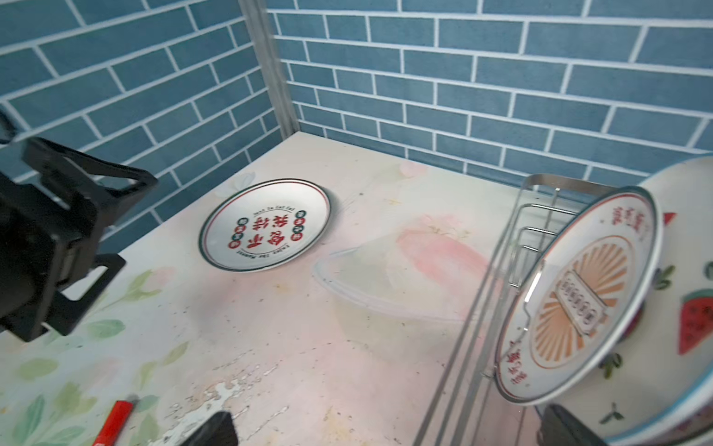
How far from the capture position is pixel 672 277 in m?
0.181

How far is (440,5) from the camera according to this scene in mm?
454

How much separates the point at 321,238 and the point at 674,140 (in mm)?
479

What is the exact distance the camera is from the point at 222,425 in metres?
0.087

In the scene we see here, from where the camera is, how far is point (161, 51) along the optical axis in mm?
563

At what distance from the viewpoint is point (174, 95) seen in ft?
1.950

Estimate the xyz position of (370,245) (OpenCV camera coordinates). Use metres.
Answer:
(0.023, 0.032, 0.455)

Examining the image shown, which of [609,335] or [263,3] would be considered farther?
[263,3]

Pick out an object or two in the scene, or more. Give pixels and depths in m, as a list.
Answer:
- orange sunburst [600, 271]: 0.222 m

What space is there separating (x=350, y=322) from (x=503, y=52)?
400 millimetres

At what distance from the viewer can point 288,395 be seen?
318 millimetres

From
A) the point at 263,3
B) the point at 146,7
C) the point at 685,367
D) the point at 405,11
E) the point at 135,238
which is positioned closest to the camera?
the point at 685,367

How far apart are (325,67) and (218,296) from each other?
1.489 feet

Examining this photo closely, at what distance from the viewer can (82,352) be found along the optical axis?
0.402 m

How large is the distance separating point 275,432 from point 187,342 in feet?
0.535

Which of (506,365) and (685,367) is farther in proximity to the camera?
(506,365)

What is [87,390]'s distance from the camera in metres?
0.364

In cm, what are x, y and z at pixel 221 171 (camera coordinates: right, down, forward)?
(-28.3, -10.0, 70.2)
